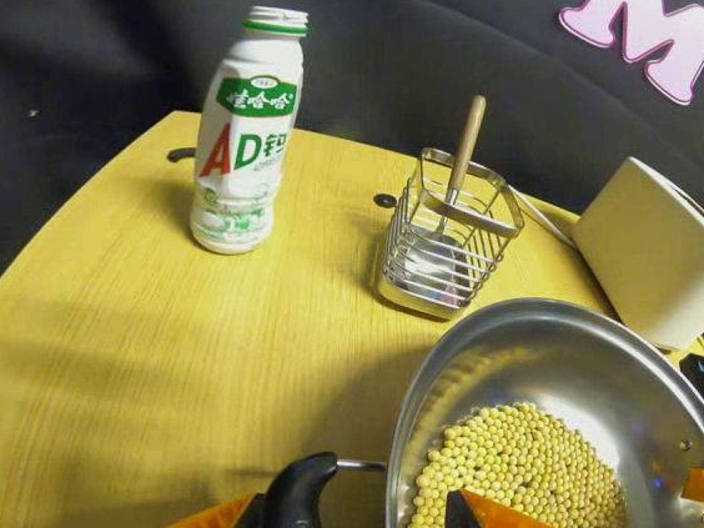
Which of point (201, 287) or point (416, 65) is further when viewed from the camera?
point (416, 65)

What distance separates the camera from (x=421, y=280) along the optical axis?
0.926 ft

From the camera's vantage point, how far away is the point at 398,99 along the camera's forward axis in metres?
0.556

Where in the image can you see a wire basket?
(444, 242)

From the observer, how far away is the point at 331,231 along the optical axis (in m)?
0.344

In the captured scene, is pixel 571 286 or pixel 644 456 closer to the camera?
pixel 644 456

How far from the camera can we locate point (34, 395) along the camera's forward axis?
0.492 feet

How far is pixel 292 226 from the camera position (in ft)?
1.094

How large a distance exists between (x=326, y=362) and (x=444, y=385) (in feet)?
0.241

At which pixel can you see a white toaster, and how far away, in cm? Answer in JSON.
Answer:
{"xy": [662, 247], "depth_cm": 34.8}

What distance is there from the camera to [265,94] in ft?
0.696

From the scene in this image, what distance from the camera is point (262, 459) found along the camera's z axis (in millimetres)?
171

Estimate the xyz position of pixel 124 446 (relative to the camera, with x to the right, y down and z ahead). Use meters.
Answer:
(-0.112, 0.095, 0.151)

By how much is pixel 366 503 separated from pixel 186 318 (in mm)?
158

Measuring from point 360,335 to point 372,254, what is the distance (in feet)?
0.329

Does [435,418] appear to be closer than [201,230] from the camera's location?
Yes

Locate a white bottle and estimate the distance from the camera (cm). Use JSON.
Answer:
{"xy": [244, 142], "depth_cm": 22.7}

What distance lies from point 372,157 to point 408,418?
431 mm

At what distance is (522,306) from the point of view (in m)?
0.214

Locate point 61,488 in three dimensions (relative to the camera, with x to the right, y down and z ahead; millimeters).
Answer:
(-138, 110, 119)
